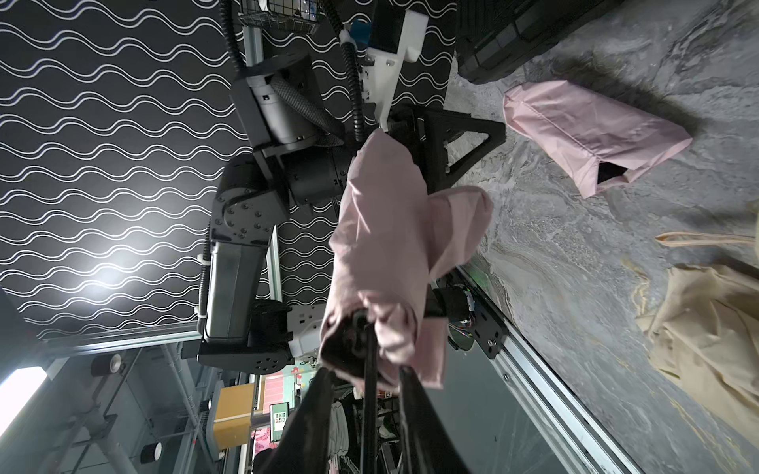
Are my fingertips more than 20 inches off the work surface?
no

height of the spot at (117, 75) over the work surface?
Its height is 24.0 inches.

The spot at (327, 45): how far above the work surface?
Its height is 9.6 inches.

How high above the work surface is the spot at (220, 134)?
Its height is 18.1 inches.

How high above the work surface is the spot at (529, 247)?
It's 0.0 inches up.

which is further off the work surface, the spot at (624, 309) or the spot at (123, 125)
The spot at (123, 125) is higher.

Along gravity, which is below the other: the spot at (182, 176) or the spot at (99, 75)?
The spot at (182, 176) is lower.

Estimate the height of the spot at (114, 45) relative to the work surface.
Its height is 23.7 inches.

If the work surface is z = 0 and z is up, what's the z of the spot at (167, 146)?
Its height is 22.0 inches.

